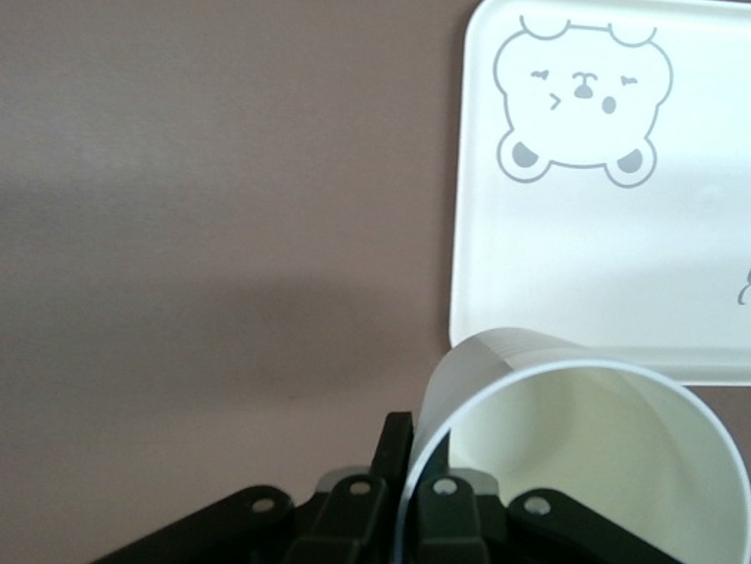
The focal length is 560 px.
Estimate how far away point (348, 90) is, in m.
0.300
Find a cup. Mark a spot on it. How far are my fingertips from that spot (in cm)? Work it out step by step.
Where the fingertips would meet: at (416, 465), depth: about 16.4 cm
Cup: at (537, 412), depth: about 20.3 cm
Ahead = object depth - fingertip depth = 20.3 - 16.4 = 3.9 cm
Right of the fingertips: about 4.2 cm
Down from the fingertips: about -0.4 cm
Distance = sqrt(ahead^2 + right^2 + down^2) = sqrt(3.9^2 + 4.2^2 + (-0.4)^2) = 5.7 cm
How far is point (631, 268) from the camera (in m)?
0.330
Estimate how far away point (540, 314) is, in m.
0.327
